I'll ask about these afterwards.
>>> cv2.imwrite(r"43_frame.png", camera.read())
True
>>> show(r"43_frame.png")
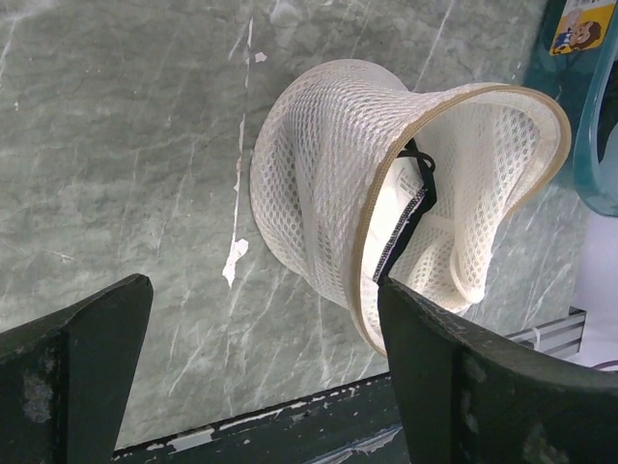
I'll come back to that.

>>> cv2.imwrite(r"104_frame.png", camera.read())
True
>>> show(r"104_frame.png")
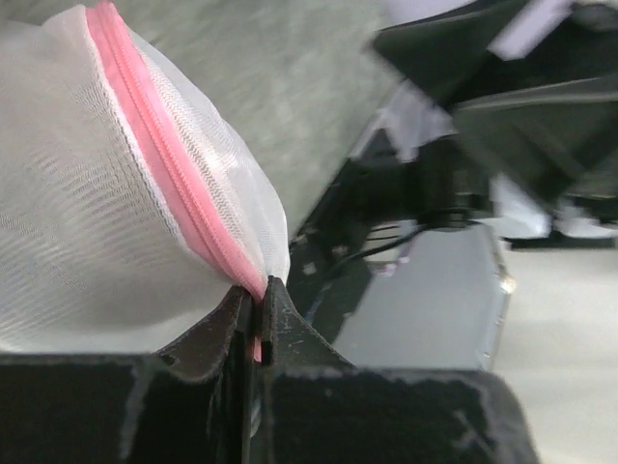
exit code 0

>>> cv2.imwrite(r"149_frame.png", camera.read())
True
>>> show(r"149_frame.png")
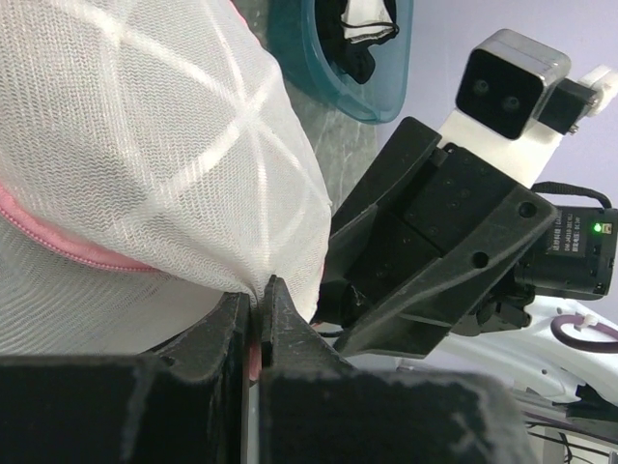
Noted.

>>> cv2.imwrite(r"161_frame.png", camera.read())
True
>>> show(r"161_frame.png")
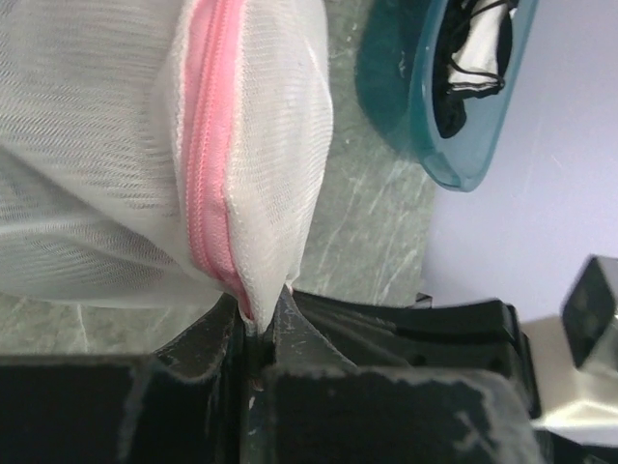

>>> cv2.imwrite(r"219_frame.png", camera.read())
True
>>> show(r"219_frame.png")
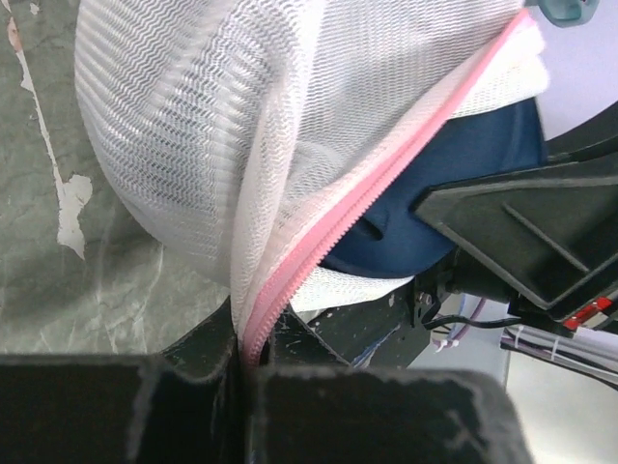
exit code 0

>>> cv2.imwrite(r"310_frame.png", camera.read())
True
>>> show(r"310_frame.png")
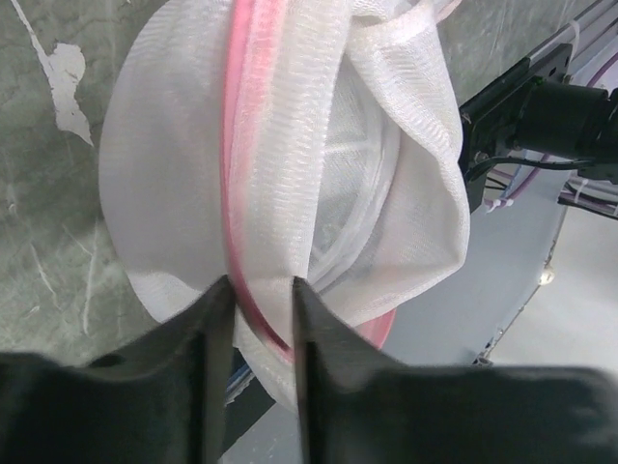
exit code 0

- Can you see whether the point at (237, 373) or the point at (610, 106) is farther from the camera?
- The point at (610, 106)
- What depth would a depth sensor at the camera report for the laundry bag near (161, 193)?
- Roughly 13.8 centimeters
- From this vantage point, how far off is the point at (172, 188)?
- Roughly 13.5 centimeters
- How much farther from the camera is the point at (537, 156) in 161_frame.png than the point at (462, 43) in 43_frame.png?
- 20.8 centimeters
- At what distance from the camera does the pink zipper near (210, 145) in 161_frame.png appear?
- Roughly 9.3 centimeters
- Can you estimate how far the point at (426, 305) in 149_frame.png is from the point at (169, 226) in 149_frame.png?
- Roughly 14.4 centimeters
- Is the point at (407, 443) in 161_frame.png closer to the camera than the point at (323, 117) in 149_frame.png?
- Yes
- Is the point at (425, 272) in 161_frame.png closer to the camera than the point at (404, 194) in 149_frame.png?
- No
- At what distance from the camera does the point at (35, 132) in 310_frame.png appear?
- Roughly 13.2 centimeters
